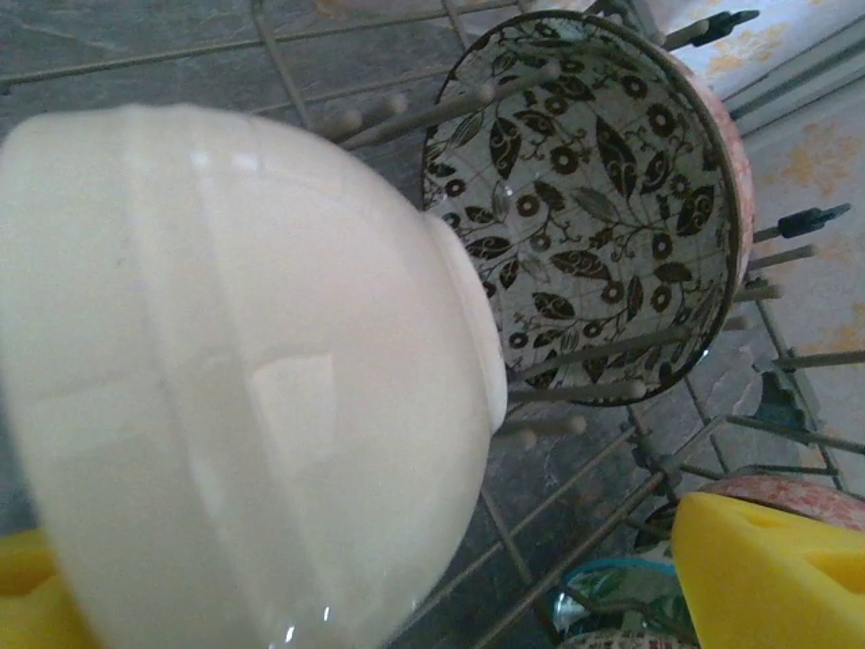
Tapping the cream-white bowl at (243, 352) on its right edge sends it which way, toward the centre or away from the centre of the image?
Away from the centre.

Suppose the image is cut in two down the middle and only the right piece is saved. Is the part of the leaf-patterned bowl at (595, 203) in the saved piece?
Yes.

